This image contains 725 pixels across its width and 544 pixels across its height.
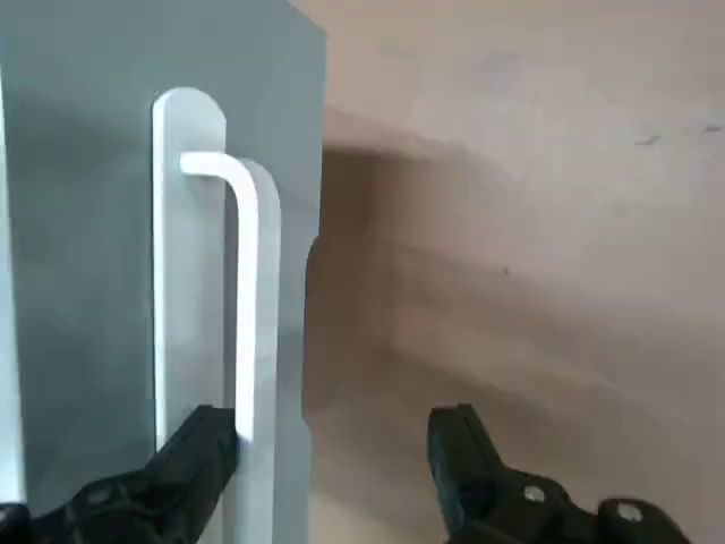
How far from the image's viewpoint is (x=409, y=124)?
1.208ft

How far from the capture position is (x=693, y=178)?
291 millimetres

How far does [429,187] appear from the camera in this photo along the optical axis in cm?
36.8

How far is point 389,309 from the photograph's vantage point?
1.301 ft

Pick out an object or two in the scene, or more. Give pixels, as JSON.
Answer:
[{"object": "white handle", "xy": [244, 294]}]

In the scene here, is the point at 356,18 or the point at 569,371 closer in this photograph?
the point at 569,371

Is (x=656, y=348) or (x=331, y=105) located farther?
(x=331, y=105)

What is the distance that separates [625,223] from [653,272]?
0.128 feet

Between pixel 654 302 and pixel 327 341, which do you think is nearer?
pixel 654 302

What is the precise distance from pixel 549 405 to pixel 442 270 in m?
0.137

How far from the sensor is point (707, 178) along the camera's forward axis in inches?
11.33

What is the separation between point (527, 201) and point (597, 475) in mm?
220

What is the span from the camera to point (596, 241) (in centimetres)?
32.0

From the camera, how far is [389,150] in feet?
1.243

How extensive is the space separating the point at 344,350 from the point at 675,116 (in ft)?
1.042

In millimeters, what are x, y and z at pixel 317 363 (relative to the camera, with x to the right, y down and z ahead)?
(-48, 86, 436)

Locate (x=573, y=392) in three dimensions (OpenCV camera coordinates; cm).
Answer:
(16.1, 9.0, 33.8)

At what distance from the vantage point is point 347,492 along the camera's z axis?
17.30 inches
